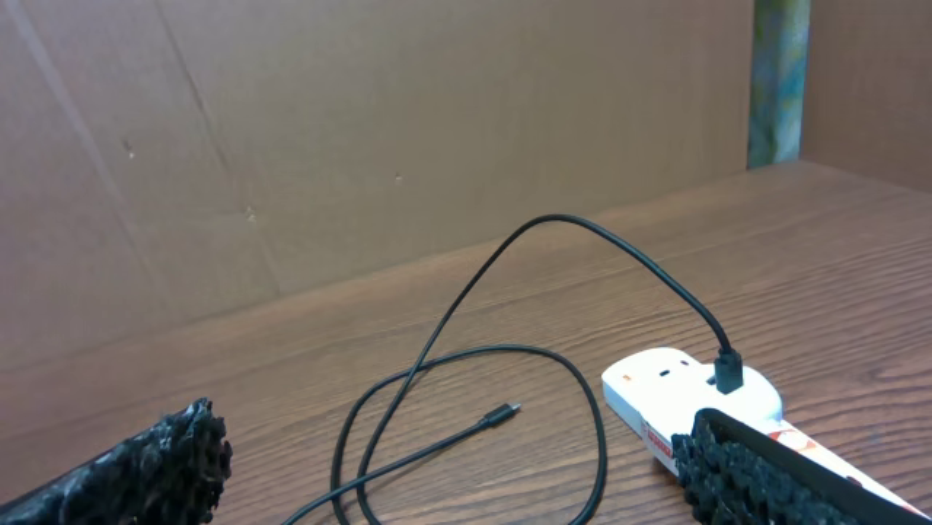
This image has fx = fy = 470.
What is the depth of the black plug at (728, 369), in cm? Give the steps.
Real size ≈ 2.2 cm
Edge pixels: (728, 352), (728, 393)
Apparent size = 393 - 352 = 41 px
Depth = focal length · real size / apparent size = 470 · 2.2 / 41 = 25.2 cm
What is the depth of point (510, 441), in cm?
32.8
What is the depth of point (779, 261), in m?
0.443
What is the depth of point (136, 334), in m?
0.625
